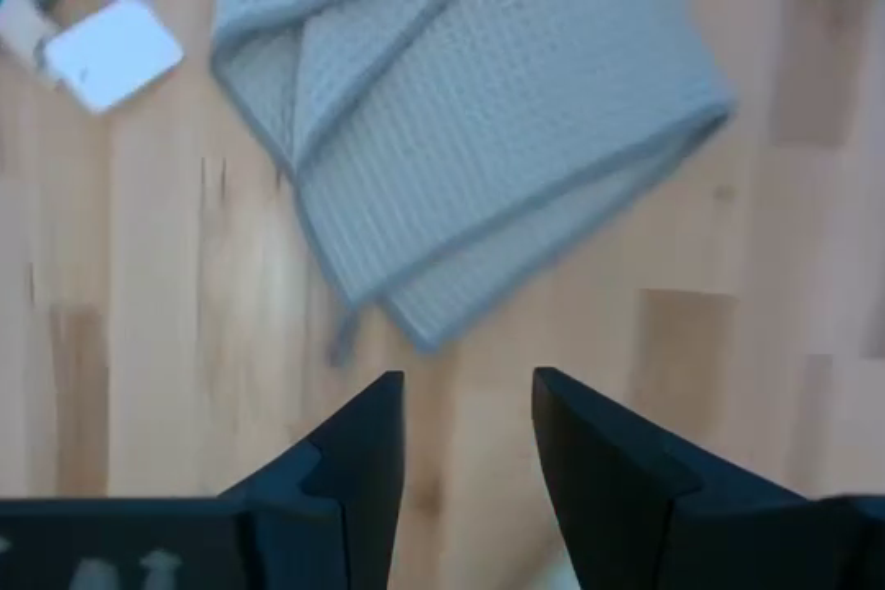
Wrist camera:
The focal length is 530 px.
**Question:** Tapping the white tag at column 108, row 56 on its right edge sends it which way, toward the centre or away from the centre of the image?
**Answer:** away from the centre

**Question:** Say someone nudges the white tag at column 108, row 56 straight away from the middle of the picture. Would it slide right or left?
**Answer:** left

